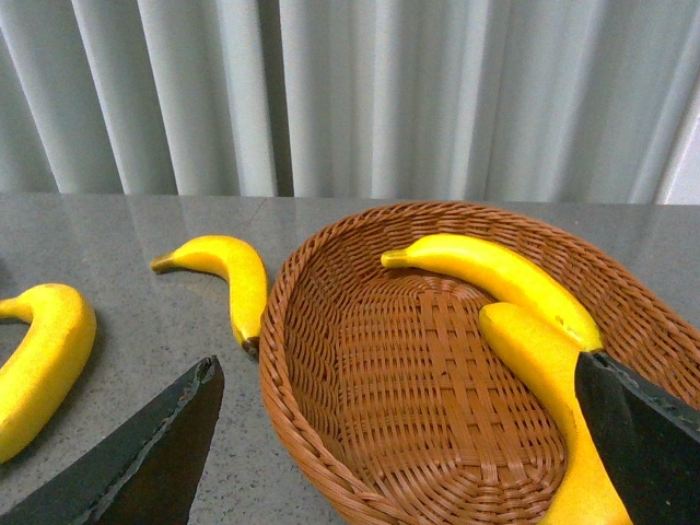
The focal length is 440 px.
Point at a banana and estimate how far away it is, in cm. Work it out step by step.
Pixel: (499, 270)
Opposite edges: (413, 244), (591, 317)
Span in pixels = √((591 − 413)² + (317 − 244)²) = 192 px
Real span ≈ 16.0 cm
Depth = focal length × real span / span in pixels = 440 × 16.0 / 192 = 36.7 cm
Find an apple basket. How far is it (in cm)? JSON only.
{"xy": [395, 407], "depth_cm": 27.8}
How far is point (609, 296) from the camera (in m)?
0.328
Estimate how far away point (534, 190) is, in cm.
63.9
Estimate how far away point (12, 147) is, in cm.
64.6
